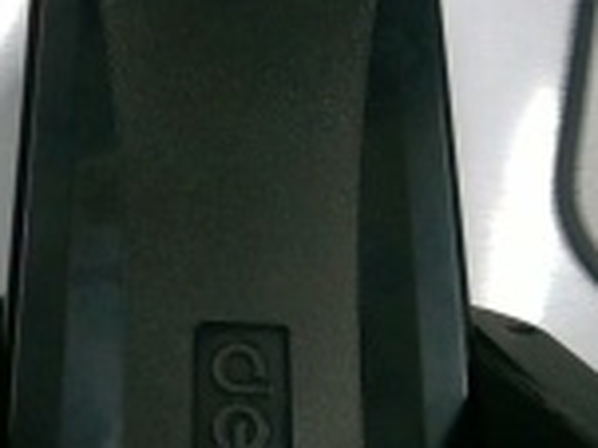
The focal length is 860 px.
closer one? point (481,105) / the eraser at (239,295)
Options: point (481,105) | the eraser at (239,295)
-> the eraser at (239,295)
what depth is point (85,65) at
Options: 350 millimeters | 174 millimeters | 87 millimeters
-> 87 millimeters
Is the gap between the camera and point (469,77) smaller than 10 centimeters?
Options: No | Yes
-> No
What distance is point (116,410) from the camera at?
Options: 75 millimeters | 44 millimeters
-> 75 millimeters
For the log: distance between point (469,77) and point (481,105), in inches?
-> 0.2 inches
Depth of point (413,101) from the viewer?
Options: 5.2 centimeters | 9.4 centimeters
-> 9.4 centimeters
